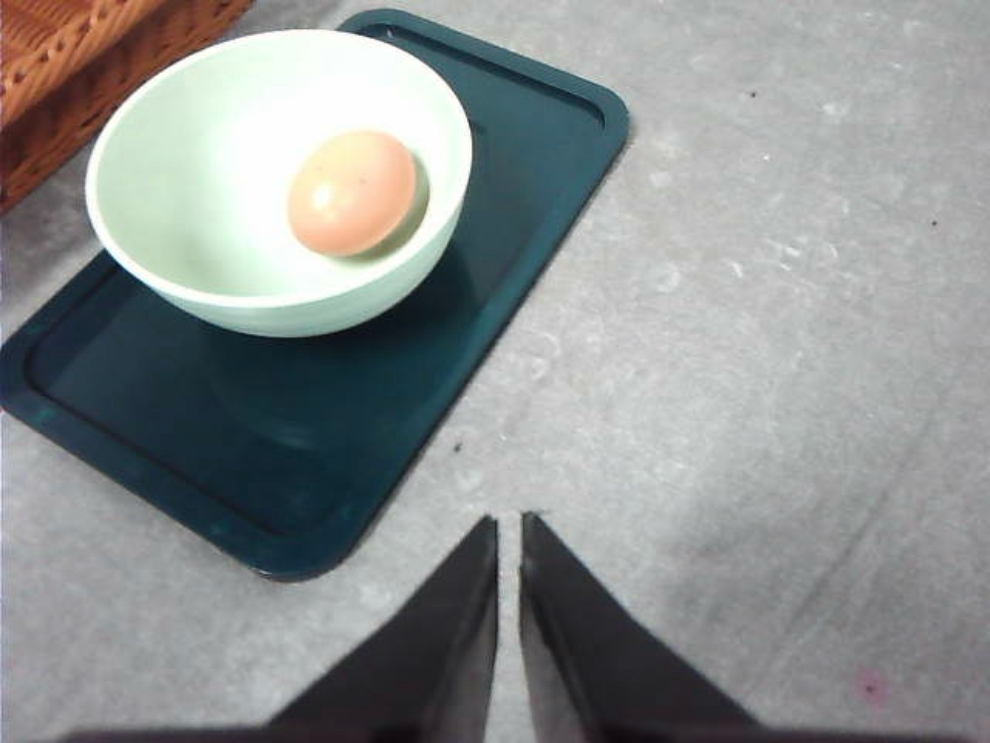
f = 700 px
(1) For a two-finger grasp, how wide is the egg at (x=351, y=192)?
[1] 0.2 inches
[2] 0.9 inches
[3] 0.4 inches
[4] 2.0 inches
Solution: [4]
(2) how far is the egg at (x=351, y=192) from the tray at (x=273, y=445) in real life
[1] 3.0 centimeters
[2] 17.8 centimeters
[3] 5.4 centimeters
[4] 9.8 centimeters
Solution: [4]
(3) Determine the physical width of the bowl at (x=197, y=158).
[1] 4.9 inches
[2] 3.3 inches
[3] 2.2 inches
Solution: [1]
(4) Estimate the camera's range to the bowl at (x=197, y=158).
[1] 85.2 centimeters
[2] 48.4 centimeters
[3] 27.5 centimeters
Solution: [3]
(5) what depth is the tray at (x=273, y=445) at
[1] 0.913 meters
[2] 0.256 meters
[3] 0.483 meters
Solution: [2]
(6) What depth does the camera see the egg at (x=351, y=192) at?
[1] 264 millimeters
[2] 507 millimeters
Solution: [1]
